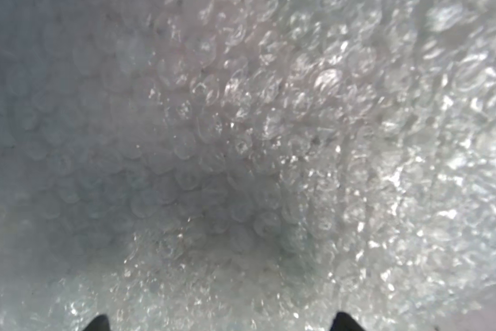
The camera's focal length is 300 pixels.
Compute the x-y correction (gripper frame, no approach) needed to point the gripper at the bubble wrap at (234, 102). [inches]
right 0.2 in / up 2.3 in

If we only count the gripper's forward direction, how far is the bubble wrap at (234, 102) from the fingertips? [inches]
~1.1 in

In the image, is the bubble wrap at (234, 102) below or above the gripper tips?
above

